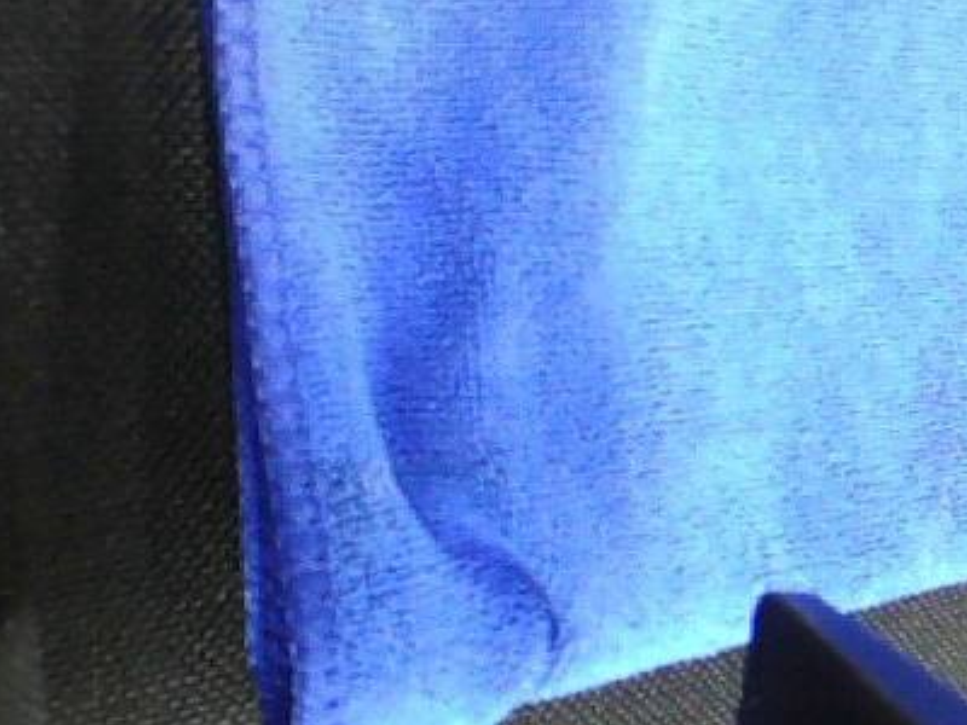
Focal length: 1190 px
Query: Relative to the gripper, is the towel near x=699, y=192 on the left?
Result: no
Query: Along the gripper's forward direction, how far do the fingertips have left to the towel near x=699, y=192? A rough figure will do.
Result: about 6 centimeters
